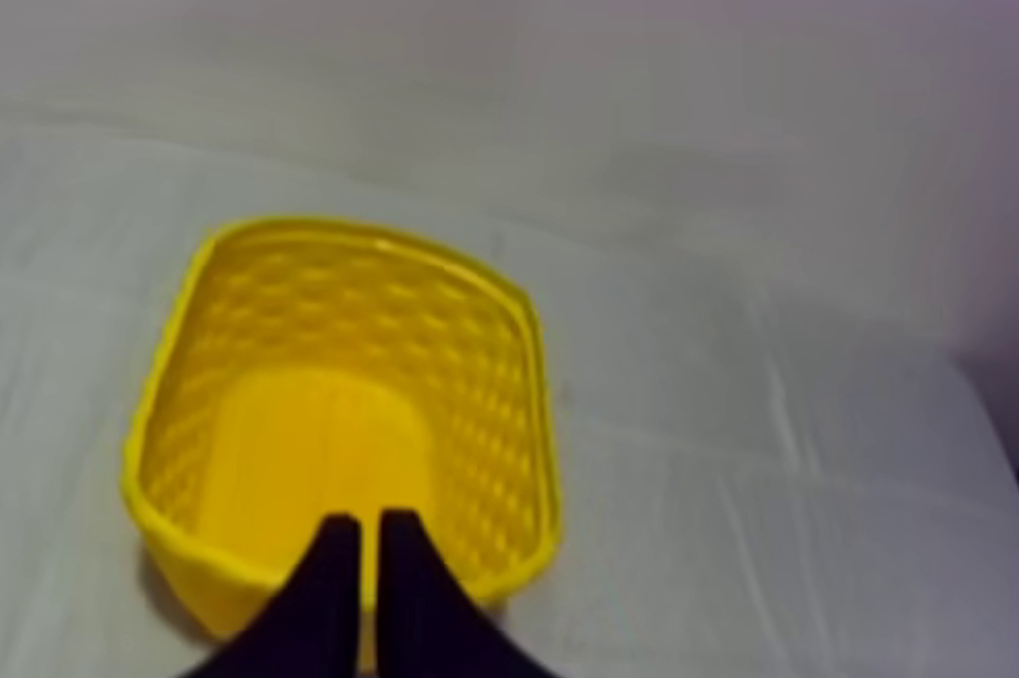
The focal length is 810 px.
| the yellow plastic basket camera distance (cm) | 48.3 |
